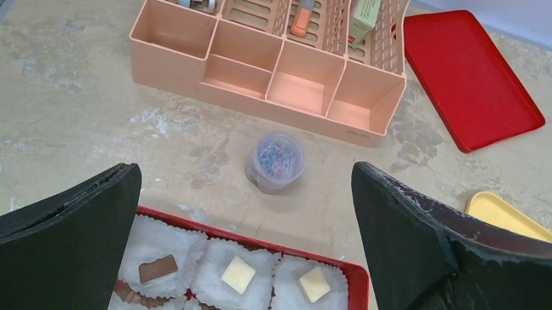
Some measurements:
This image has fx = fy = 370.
**Question:** From the wrist camera view, how far is the peach desk organizer @ column 227, row 58 from the fingertips?
**Answer:** 0.299 m

